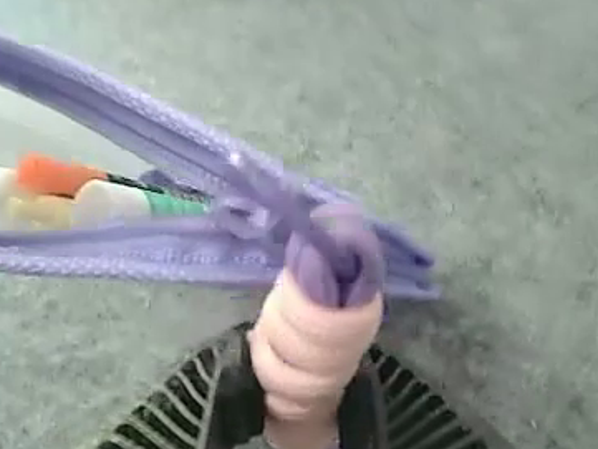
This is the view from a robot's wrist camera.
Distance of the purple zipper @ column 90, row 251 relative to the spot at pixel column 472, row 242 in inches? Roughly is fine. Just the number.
9
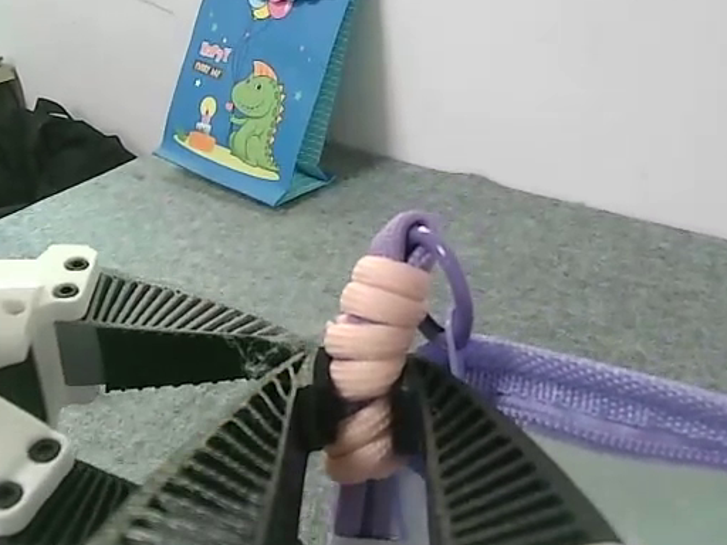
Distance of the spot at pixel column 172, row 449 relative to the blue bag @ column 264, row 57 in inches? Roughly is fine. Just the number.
15
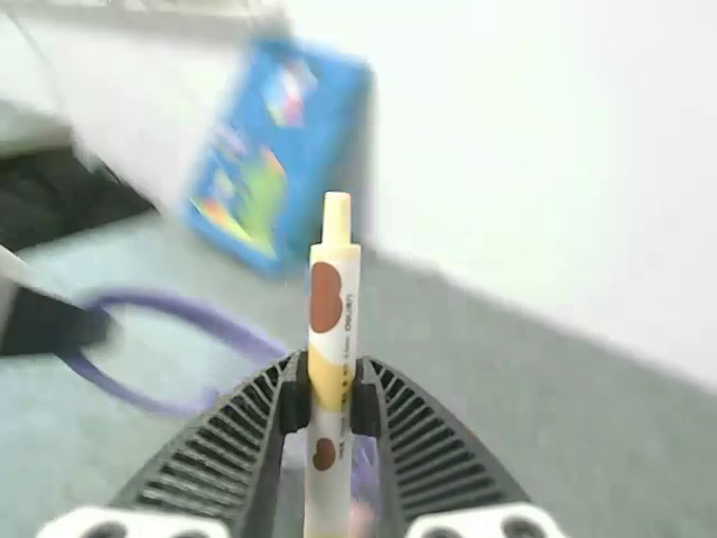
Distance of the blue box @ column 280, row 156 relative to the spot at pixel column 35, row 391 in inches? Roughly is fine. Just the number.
14
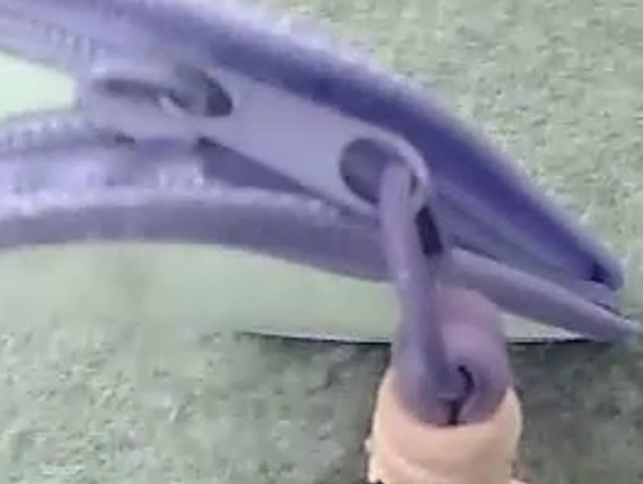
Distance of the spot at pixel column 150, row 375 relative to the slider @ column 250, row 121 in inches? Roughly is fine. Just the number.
9
